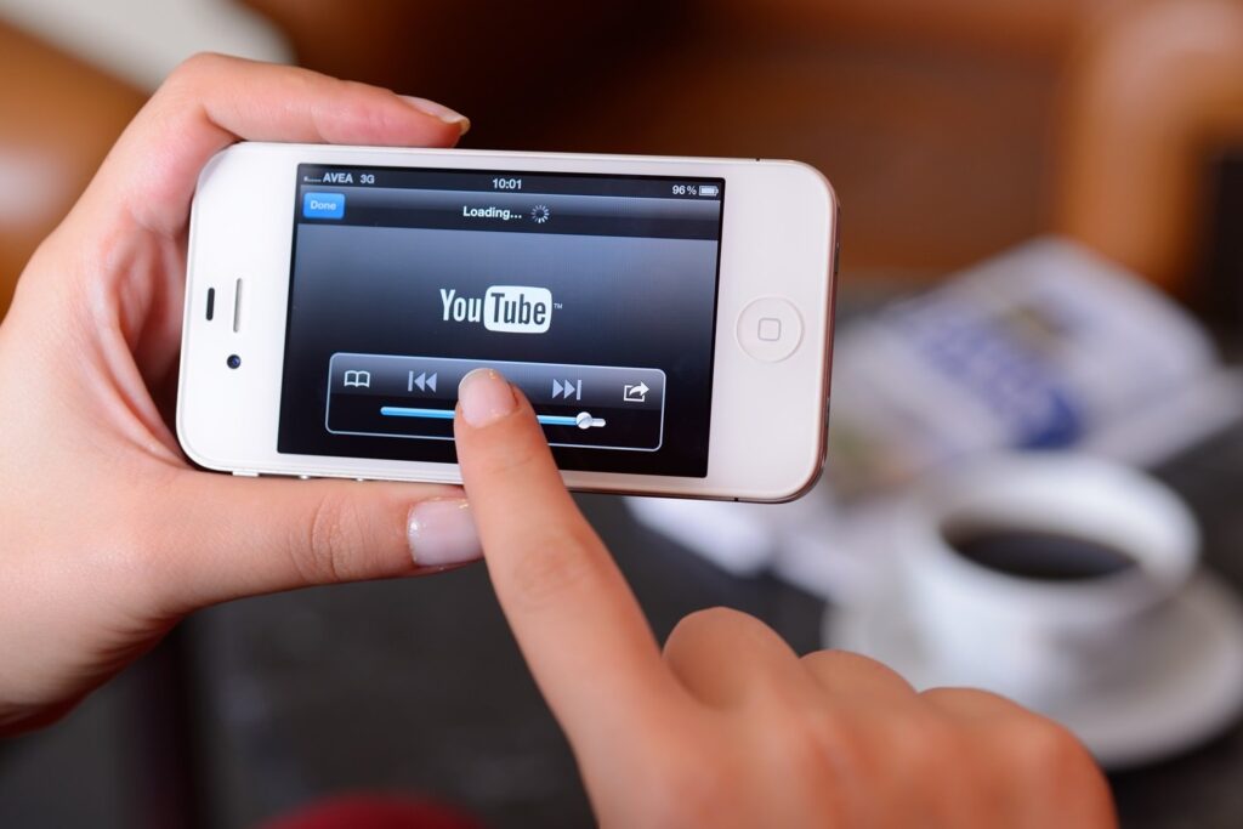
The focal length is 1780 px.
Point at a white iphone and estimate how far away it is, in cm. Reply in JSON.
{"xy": [510, 293], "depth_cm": 33.8}
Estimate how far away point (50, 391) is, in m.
0.339
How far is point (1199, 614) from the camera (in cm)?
41.0
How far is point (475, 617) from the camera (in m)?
0.422
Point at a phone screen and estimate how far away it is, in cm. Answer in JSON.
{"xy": [501, 310], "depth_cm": 33.8}
